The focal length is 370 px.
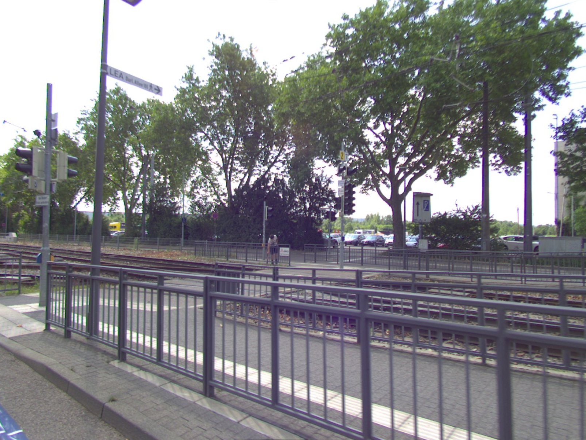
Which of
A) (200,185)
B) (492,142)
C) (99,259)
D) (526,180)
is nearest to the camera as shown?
(99,259)

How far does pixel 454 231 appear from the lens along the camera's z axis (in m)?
25.1

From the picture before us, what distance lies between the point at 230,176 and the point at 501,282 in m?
27.0

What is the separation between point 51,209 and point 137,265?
6222 centimetres

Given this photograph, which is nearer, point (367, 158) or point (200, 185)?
point (367, 158)

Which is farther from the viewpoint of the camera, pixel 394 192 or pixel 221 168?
pixel 221 168

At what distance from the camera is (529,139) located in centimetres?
2207

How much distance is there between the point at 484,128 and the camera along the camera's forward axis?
25714 mm

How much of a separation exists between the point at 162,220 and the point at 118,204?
54.6 feet

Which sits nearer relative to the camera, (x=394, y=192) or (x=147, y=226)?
(x=394, y=192)

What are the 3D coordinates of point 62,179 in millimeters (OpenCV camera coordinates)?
(-37781, -6398, 57917)

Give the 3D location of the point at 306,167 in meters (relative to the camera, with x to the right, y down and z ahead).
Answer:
(0.95, -3.72, 26.94)

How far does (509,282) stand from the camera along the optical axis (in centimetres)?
1163

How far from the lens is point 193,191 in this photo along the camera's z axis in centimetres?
3833

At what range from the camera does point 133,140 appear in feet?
167

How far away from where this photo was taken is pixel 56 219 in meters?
62.2

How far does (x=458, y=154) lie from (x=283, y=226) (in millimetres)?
16145

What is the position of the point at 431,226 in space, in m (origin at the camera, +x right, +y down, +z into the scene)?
(9.41, 0.42, 25.34)

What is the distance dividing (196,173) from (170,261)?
26.3 meters

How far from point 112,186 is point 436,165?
4215cm

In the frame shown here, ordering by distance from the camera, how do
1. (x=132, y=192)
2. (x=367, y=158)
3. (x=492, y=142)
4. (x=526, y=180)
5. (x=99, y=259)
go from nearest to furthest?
(x=99, y=259) → (x=526, y=180) → (x=492, y=142) → (x=367, y=158) → (x=132, y=192)

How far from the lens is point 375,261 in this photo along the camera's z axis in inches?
667

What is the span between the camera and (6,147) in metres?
57.2
